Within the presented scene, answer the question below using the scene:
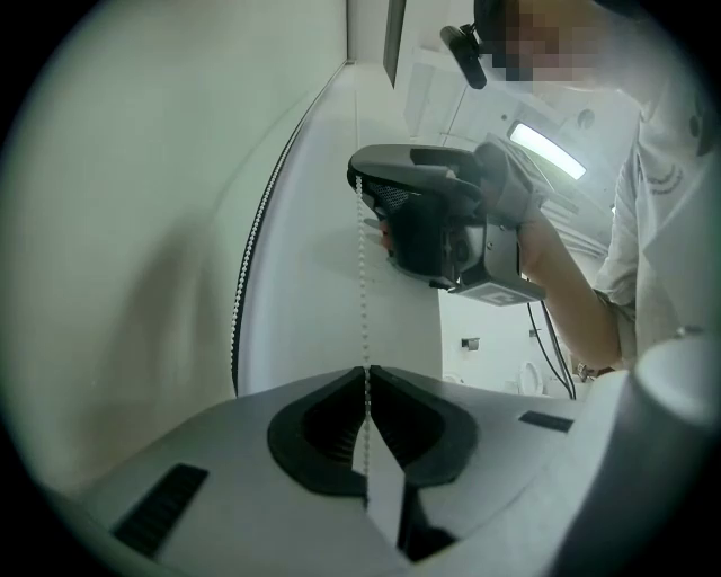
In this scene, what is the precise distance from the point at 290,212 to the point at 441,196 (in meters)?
0.19

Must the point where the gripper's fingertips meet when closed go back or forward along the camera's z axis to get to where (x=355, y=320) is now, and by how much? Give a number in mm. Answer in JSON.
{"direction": "forward", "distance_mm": 65}

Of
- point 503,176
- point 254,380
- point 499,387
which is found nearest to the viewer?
point 503,176

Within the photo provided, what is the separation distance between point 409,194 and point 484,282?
0.09 metres

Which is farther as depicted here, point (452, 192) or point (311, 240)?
point (311, 240)

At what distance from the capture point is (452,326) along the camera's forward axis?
168.5cm

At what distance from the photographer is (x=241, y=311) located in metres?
0.17

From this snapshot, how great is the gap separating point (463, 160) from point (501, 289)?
0.10 m

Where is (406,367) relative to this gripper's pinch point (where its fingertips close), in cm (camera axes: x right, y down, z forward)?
(3.7, 3.0, 5.2)

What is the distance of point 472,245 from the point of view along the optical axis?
0.342 ft

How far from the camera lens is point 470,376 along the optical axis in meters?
1.52

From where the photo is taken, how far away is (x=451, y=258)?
136mm

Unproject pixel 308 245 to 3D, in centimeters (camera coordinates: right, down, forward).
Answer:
(-6.6, -5.1, 19.8)

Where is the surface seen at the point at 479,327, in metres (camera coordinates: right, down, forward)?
(1.326, 0.460, 1.681)

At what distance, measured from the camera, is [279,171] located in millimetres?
230

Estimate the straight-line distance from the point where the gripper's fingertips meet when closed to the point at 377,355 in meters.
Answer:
0.06

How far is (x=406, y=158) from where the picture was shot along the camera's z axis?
4.16 inches

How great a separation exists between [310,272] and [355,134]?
0.950 ft

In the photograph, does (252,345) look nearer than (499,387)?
Yes

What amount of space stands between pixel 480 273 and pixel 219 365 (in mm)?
240

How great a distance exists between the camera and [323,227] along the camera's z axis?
8.07 inches

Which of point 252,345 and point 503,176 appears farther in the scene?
point 252,345

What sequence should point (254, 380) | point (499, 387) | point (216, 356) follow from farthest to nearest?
point (499, 387) → point (254, 380) → point (216, 356)

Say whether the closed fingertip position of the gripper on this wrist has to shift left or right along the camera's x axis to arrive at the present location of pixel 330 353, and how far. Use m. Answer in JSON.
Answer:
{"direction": "left", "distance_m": 0.040}

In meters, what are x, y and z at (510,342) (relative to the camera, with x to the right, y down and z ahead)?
(1.798, 0.669, 1.620)

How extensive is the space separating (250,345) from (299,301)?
76 millimetres

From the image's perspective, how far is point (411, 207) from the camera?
0.13m
